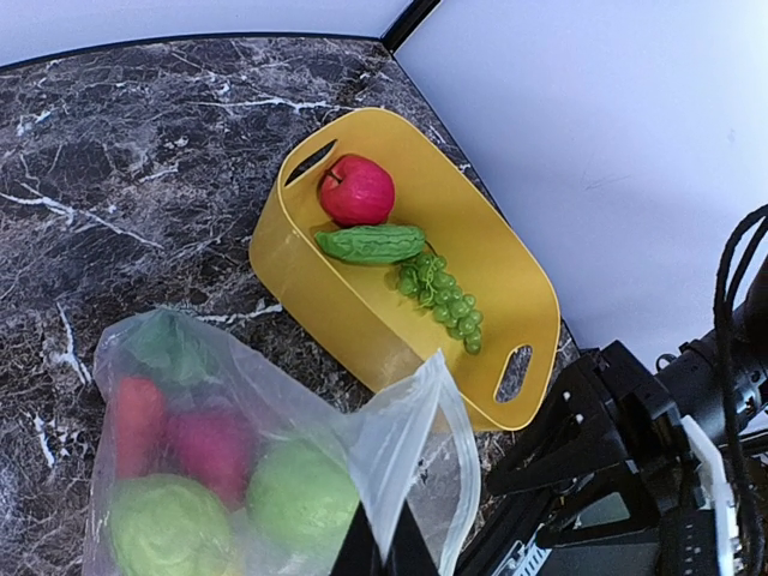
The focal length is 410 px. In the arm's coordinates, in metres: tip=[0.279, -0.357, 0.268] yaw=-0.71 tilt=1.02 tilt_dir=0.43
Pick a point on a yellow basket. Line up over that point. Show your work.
Yellow basket: at (375, 330)
Where the gripper would land: (201, 482)
Offset right in the image ≈ 0.095 m
Offset up in the image ≈ 0.116 m
Image right, in the arm's axes = (cos(yaw), sin(yaw)) = (cos(-0.71), sin(-0.71)) = (0.758, -0.652)
Image up, in the arm's axes = (-sin(yaw), cos(yaw)) = (0.652, 0.758)
Move = offset right * image right + offset up * image up = 0.095 * (0.758, -0.652) + 0.116 * (0.652, 0.758) = (0.148, 0.026) m
Goal = tip + move = (0.279, -0.357) + (0.148, 0.026) = (0.427, -0.331) m
Length of the move = sqrt(0.148^2 + 0.026^2) = 0.150 m
Lined up already (within 0.02 m)? 0.150 >= 0.02, so no
